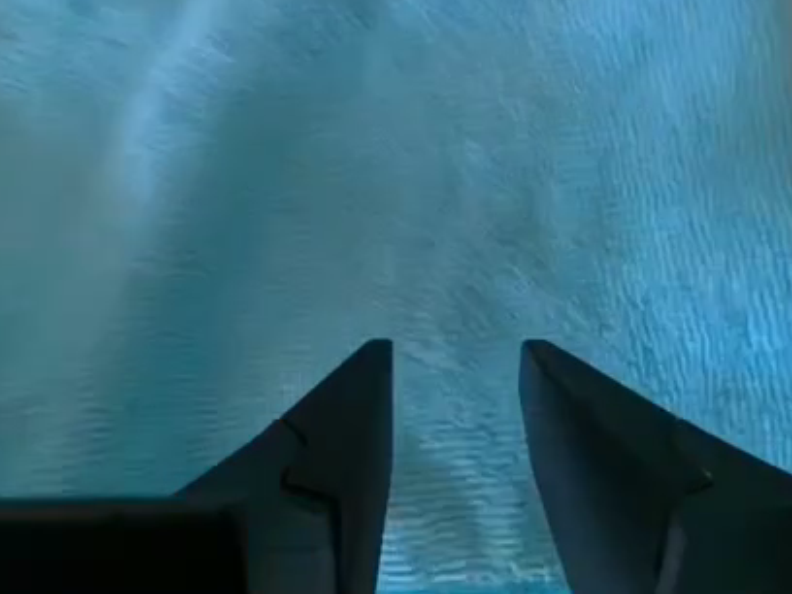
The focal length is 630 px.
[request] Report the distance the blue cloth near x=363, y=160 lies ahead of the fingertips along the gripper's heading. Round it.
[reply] Approximately 4 cm
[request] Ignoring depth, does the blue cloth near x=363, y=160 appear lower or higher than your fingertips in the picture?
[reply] Higher
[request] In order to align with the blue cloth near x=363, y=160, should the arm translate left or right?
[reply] Left
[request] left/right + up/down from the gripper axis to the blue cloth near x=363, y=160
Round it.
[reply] 2 cm left; 3 cm up
